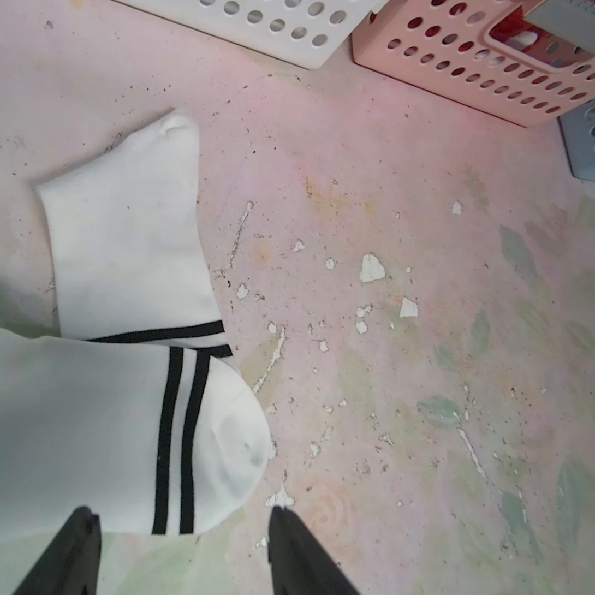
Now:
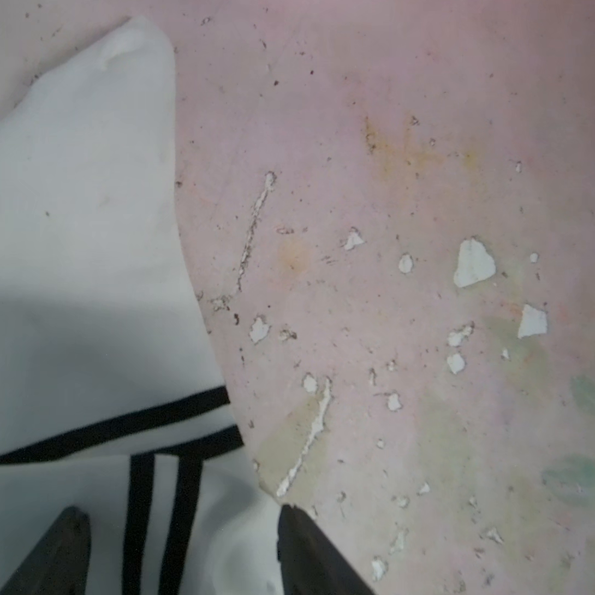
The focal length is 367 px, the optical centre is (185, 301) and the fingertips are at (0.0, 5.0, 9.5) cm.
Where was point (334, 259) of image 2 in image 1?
[287, 255]
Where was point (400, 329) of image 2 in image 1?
[327, 302]
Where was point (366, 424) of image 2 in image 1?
[306, 357]
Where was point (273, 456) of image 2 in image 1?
[249, 369]
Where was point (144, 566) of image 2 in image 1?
[175, 413]
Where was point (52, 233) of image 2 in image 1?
[130, 218]
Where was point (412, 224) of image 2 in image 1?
[334, 241]
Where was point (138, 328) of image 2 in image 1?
[173, 280]
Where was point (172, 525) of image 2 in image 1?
[191, 392]
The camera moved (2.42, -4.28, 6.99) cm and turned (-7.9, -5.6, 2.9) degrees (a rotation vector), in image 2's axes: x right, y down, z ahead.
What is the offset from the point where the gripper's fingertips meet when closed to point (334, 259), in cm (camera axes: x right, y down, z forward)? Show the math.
Same point in image 1: (287, 255)
Lens distortion: small
Without the rotation = (287, 255) rotated by (7.9, 5.6, -2.9) degrees = (327, 193)
Shift in y = 193 − 259 = -66 px
Pixels from centre = 193 − 301 = -108 px
Depth = (focal length × move down − pixels from centre × move ahead) / shift = (367 × (-4.28) − (-108) × 6.99) / (-66) = (-1570.76 − (-754.92)) / (-66) = -815.84 / (-66) = 12.4 cm
Right of the camera = (x − centre x) × depth / focal length = (334 − 185) × 12.4 / 367 = 5.0 cm
Down from the camera = (y − centre y) × depth / focal length = (259 − 301) × 12.4 / 367 = -1.4 cm
From the fingertips = (right, down, depth) − fingertips = (5.0, -1.4, 12.4) − (0.0, 5.0, 9.5) = (5.0, -6.4, 2.9) cm
Would closing now pinch that exact spot? no
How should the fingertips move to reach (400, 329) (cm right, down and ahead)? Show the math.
Same point in image 1: (327, 302)
Lens distortion: small
Without the rotation = (327, 302) rotated by (7.9, 5.6, -2.9) degrees = (370, 241)
Shift in y = 241 − 329 = -88 px
Pixels from centre = 241 − 301 = -60 px
Depth = (focal length × move down − pixels from centre × move ahead) / shift = (367 × (-4.28) − (-60) × 6.99) / (-88) = (-1570.76 − (-419.4)) / (-88) = -1151.36 / (-88) = 13.1 cm
Right of the camera = (x − centre x) × depth / focal length = (400 − 185) × 13.1 / 367 = 7.7 cm
Down from the camera = (y − centre y) × depth / focal length = (329 − 301) × 13.1 / 367 = 1.0 cm
From the fingertips = (right, down, depth) − fingertips = (7.7, 1.0, 13.1) − (0.0, 5.0, 9.5) = (7.7, -4.0, 3.6) cm
Would closing now pinch that exact spot? no
